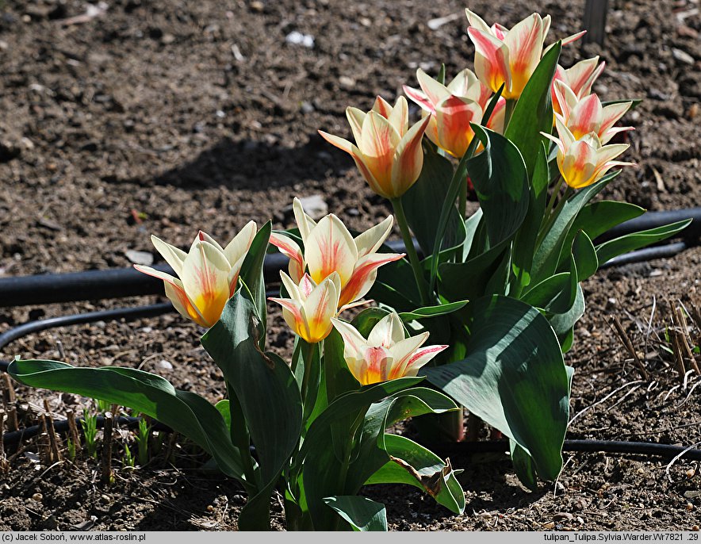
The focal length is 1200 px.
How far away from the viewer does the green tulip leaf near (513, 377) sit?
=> 83.2 cm
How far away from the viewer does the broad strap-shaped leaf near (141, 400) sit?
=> 78.8 cm
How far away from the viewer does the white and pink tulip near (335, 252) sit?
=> 77.1 cm
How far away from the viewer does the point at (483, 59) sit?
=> 88.9 cm
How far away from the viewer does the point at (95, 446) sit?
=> 97.7 cm
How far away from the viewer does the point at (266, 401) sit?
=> 77.1 cm
